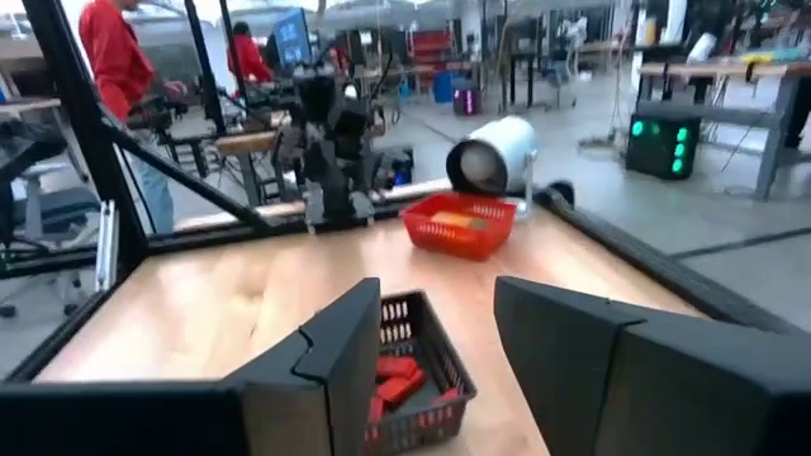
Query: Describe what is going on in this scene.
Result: Dark gripper fingers reach over a light wooden tabletop holding a black basket with red pieces inside and a red basket farther back. Behind the table is a busy workshop with benches, equipment and people in red tops.
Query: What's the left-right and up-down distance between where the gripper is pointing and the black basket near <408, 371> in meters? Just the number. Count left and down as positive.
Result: 0.006, 0.200
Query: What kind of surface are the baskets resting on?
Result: A light wooden tabletop
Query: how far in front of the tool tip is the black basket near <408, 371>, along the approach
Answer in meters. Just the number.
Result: 0.209
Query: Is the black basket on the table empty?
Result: No, it holds red items.
